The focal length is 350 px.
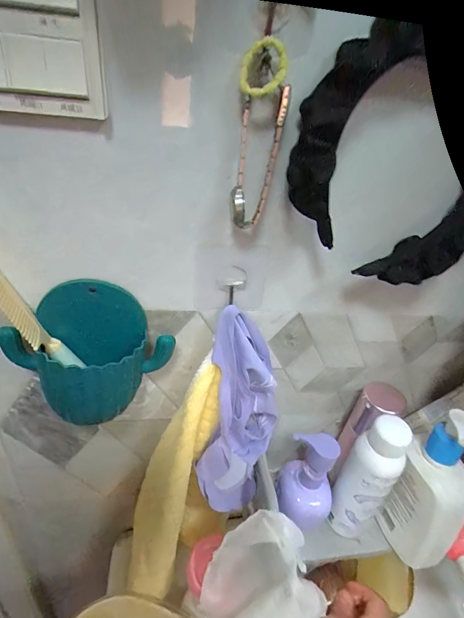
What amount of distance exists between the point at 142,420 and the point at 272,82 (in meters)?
0.344

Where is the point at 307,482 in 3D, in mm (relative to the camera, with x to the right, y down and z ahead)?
(82, 190, 389)

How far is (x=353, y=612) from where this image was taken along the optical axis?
38.5 centimetres

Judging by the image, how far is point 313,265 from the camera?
321 millimetres

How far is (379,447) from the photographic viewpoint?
33.7cm

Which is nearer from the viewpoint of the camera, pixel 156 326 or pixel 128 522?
pixel 156 326

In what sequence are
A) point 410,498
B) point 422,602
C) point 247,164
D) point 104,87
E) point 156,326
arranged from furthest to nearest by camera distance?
point 422,602
point 410,498
point 156,326
point 247,164
point 104,87

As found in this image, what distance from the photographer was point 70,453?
0.412m

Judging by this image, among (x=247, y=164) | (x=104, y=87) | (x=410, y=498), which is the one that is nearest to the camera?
(x=104, y=87)

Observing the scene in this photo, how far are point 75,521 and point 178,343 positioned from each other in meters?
0.336

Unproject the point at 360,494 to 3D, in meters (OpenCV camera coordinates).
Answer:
(0.134, 0.193, 0.369)

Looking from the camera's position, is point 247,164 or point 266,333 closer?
point 247,164

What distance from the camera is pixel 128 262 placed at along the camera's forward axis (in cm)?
29.2

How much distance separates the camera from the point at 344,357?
1.283 feet

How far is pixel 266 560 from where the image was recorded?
360 mm

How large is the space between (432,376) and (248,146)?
349 millimetres

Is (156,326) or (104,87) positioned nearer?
(104,87)

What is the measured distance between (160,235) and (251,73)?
5.05 inches

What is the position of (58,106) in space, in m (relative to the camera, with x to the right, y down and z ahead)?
(-0.105, -0.123, 0.214)

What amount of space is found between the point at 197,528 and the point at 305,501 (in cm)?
13.4

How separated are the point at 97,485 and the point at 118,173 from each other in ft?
1.274

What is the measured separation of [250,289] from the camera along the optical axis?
0.325m

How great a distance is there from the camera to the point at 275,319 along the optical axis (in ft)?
1.139
